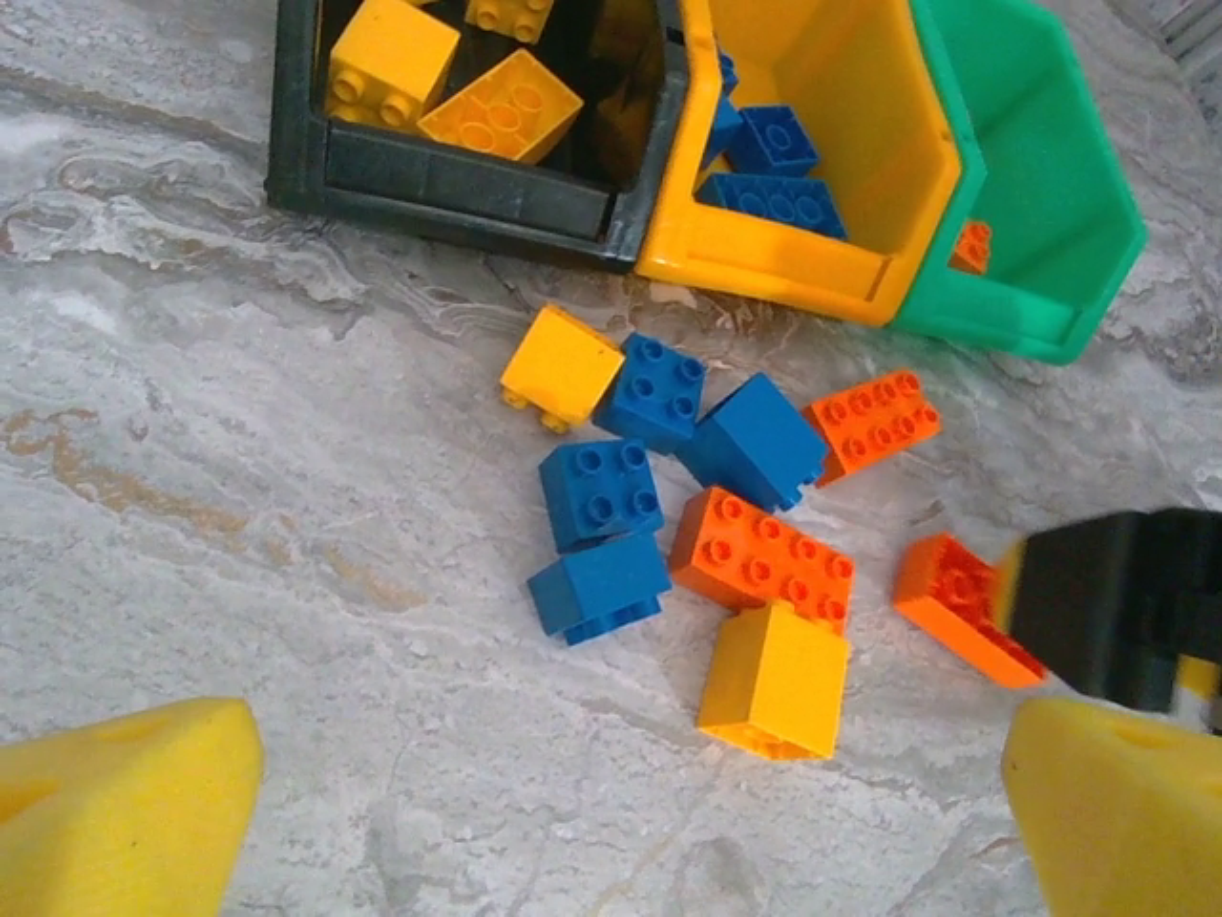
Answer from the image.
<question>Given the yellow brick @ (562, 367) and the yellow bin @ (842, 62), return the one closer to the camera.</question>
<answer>the yellow brick</answer>
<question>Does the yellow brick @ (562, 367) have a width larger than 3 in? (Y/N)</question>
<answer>N</answer>
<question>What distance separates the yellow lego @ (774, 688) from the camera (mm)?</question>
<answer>227 mm</answer>
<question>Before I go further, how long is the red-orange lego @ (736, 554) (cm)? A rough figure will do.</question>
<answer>6 cm</answer>
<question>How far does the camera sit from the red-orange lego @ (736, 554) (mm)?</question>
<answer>249 mm</answer>
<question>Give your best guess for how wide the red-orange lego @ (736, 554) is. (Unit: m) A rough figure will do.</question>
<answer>0.03 m</answer>
